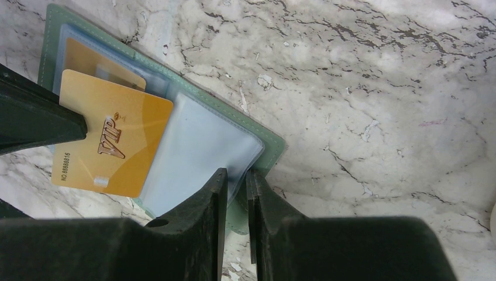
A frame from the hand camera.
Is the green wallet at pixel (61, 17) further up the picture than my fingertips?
Yes.
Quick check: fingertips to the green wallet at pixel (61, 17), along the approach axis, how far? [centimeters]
8.0 cm or so.
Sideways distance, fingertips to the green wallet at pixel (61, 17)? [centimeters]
11.0 cm left.
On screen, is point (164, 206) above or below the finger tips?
In the photo, point (164, 206) is below the finger tips.
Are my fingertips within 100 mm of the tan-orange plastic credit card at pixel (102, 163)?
Yes
